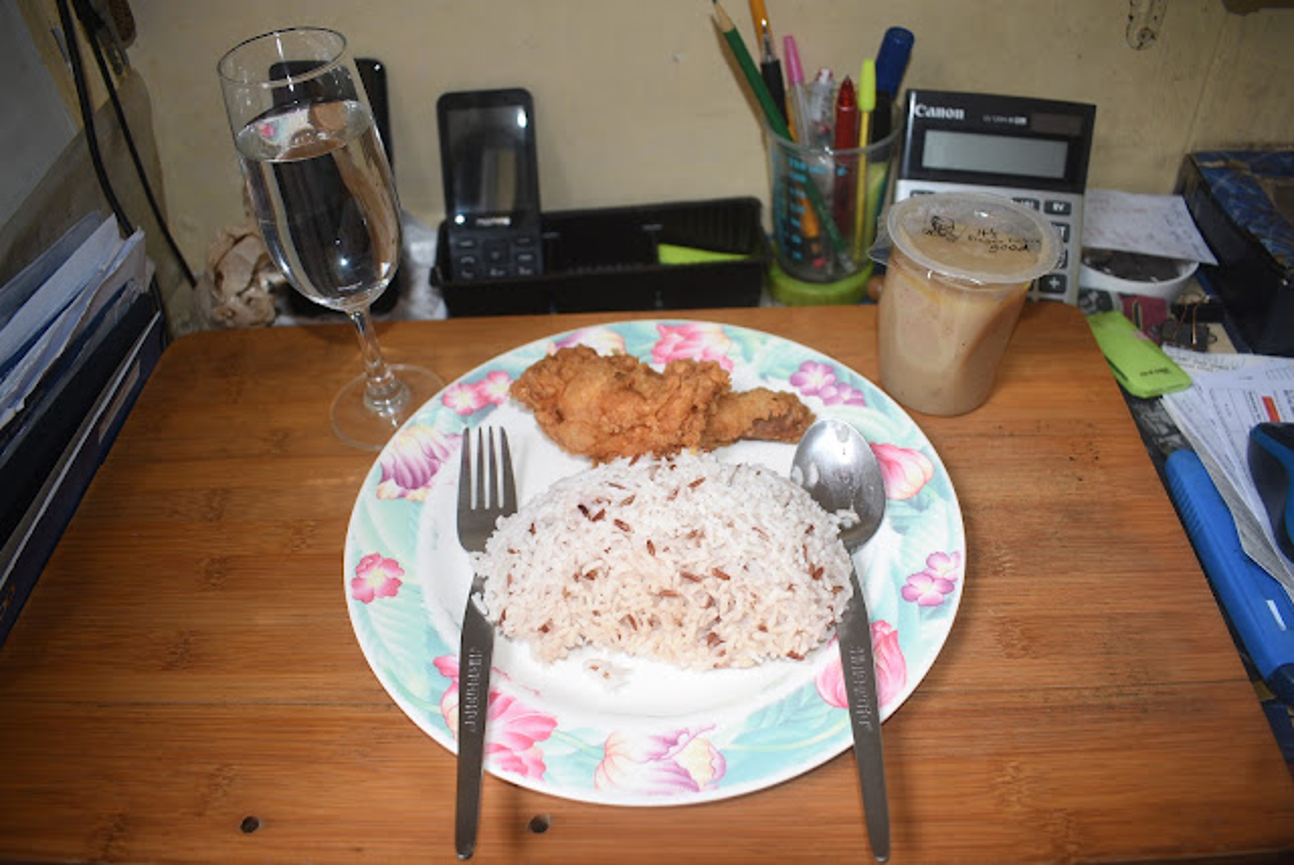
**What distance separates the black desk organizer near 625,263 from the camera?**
Roughly 68.1 cm.

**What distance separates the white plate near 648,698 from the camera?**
Roughly 42.8 cm.

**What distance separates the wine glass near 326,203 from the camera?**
Roughly 46.5 cm.

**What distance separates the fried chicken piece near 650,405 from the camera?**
Roughly 50.2 cm.

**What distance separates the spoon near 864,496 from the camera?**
Roughly 48.0 cm.

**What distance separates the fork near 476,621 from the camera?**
Roughly 44.0 cm.

